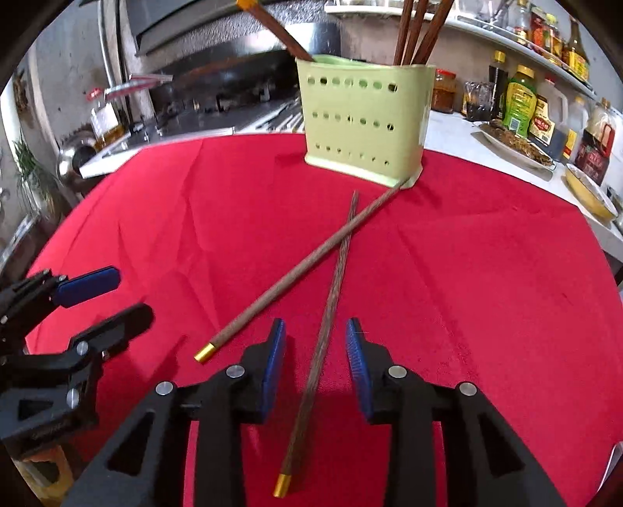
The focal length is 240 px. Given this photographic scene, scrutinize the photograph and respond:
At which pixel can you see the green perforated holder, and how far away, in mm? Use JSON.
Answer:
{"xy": [361, 121], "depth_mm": 209}

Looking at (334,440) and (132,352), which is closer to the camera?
(334,440)

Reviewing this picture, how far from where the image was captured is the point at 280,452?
3.98 inches

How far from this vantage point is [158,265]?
19.3 centimetres

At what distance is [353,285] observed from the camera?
16.7 cm

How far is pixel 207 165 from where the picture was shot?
0.31m

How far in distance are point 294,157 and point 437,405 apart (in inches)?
12.20

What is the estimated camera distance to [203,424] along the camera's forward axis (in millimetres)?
52

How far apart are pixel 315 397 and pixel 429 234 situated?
160mm

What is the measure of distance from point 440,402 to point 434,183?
250 mm

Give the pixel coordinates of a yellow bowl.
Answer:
(587,191)

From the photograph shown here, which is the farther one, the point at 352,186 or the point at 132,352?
the point at 352,186

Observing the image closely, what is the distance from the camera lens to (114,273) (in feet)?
0.43

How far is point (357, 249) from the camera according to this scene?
18.8cm

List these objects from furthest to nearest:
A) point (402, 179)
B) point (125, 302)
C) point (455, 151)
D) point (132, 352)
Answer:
1. point (455, 151)
2. point (402, 179)
3. point (125, 302)
4. point (132, 352)

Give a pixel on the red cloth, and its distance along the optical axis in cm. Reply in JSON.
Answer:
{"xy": [467, 273], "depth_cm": 16.5}

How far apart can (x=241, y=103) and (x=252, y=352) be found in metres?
0.66

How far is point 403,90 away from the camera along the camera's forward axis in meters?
0.16

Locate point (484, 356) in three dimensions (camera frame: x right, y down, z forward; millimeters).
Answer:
(114, 60, 123)

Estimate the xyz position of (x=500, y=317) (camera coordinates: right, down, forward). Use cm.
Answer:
(14.0, 3.9, 13.7)
